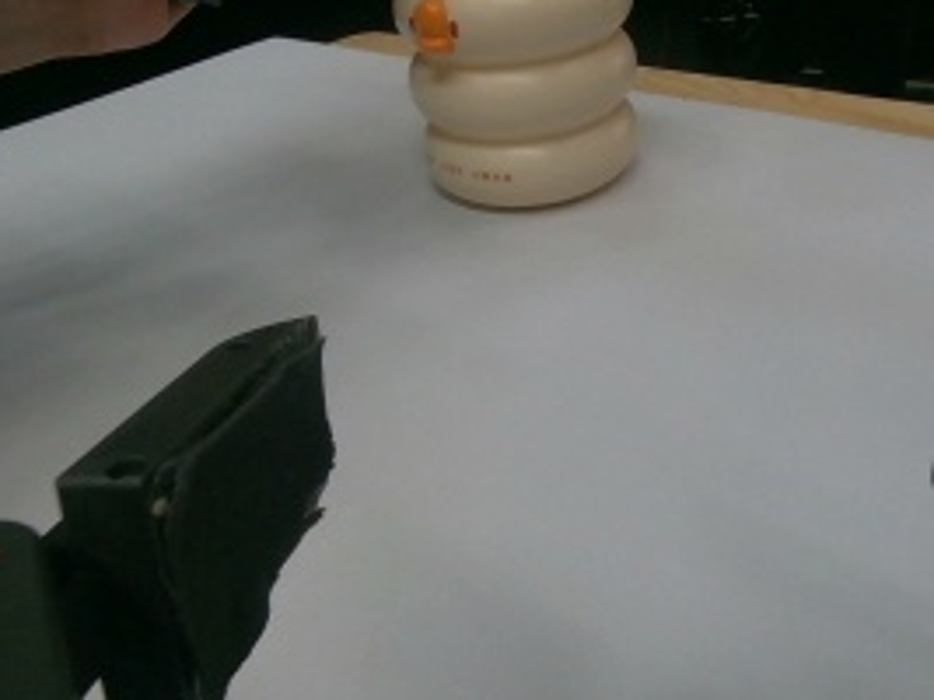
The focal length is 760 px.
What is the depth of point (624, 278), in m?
0.290
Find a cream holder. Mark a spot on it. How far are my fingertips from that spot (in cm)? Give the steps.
Where the fingertips would meet: at (615, 365), depth ≈ 11.2 cm
Cream holder: at (522, 64), depth ≈ 30.4 cm
Ahead = object depth − fingertip depth = 30.4 − 11.2 = 19.2 cm
Right of the fingertips ≈ -2.2 cm
Down from the fingertips ≈ -10.9 cm
Total distance = √(ahead² + right² + down²) = √(19.2² + (-2.2)² + (-10.9)²) = 22.2 cm
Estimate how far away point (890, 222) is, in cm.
30.6
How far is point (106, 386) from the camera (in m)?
0.266
